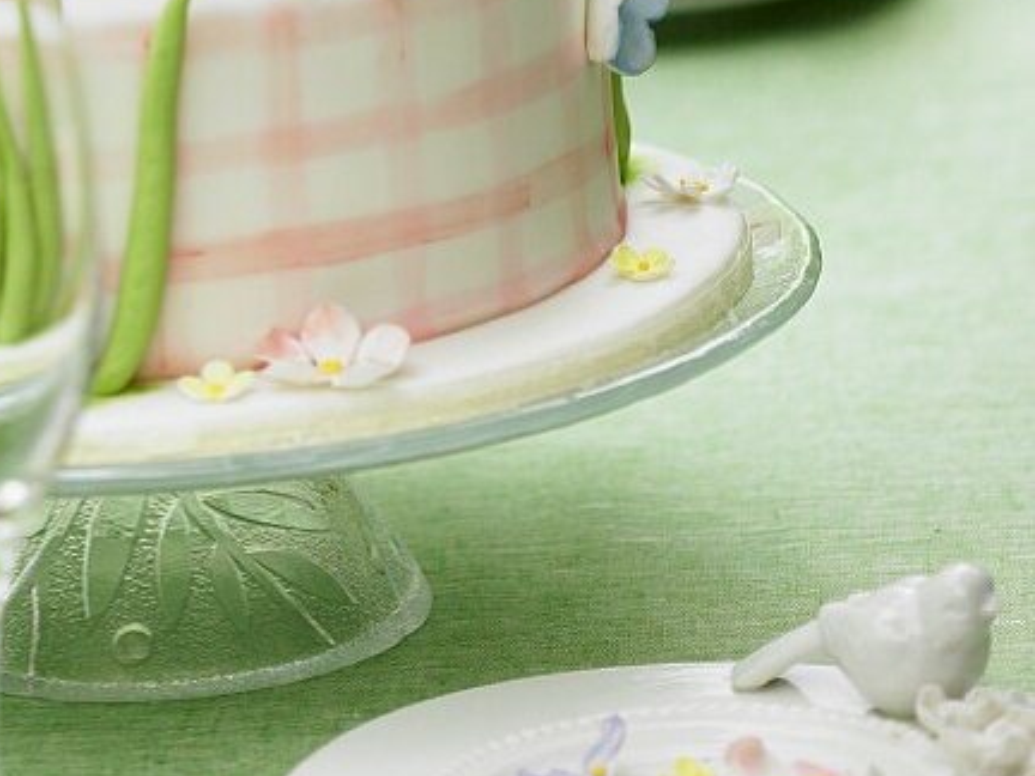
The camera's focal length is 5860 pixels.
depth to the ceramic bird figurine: 1.3 m.
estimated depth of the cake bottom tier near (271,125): 1.4 m.
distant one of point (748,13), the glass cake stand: Point (748,13).
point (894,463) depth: 1.5 m.
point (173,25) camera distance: 1.4 m.
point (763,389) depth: 1.6 m.
